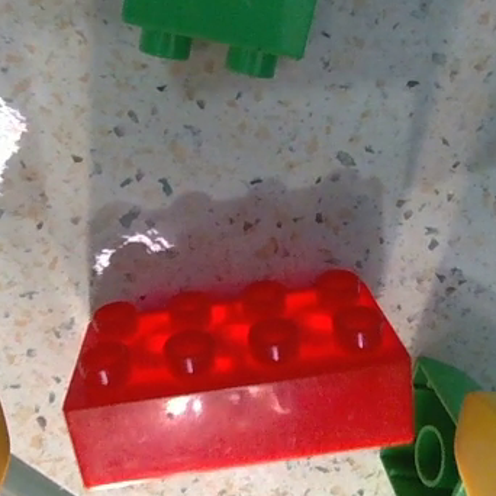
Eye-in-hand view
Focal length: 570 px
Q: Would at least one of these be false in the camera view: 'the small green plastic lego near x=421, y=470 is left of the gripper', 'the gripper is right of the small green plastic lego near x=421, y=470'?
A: yes
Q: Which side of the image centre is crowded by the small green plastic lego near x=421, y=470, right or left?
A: right
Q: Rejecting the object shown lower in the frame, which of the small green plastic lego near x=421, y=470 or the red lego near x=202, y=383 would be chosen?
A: the red lego
